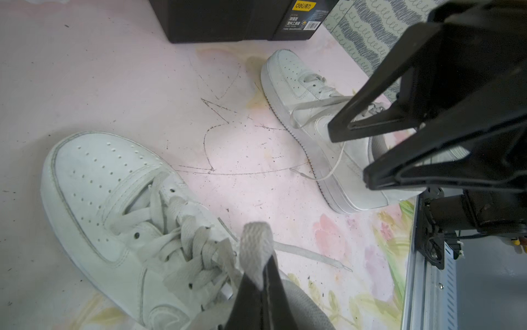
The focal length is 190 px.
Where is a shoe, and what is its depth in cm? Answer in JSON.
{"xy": [306, 103], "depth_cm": 27.0}
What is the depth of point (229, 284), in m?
0.11
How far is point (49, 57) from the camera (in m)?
0.20
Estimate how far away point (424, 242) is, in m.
0.35
